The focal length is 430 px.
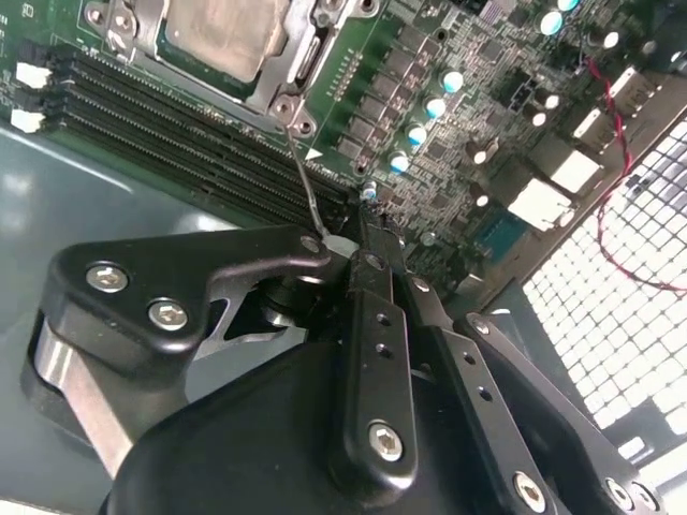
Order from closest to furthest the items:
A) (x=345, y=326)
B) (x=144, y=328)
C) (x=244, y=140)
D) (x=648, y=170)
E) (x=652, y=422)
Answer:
(x=144, y=328), (x=345, y=326), (x=652, y=422), (x=648, y=170), (x=244, y=140)

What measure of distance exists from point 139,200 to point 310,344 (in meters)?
0.154

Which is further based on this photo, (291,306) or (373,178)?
(373,178)

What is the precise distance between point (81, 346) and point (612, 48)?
0.202 m

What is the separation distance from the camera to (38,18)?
6.76 inches

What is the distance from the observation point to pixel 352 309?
9.2 centimetres

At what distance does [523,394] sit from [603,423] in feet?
0.186

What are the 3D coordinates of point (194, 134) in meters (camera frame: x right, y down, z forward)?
(-0.067, -0.056, 0.195)

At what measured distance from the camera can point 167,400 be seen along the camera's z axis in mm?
67

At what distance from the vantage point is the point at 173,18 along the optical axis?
164 mm

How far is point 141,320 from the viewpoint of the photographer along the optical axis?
0.065m

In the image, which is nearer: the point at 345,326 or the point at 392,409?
the point at 392,409

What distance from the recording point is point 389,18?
169mm

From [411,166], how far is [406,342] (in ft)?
0.429

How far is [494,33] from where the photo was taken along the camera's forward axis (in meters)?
0.172

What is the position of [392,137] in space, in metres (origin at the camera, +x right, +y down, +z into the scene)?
(0.023, -0.054, 0.195)

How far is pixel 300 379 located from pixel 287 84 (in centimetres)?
14.2

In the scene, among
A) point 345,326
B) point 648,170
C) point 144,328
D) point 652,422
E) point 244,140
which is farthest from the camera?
point 244,140

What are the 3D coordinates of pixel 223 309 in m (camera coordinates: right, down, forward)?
(-0.026, 0.012, 0.092)

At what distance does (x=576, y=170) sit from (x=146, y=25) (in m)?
0.182

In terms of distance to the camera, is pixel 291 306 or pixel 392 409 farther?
pixel 291 306

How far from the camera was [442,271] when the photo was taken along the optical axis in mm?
235

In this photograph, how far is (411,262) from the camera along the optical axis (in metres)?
0.232
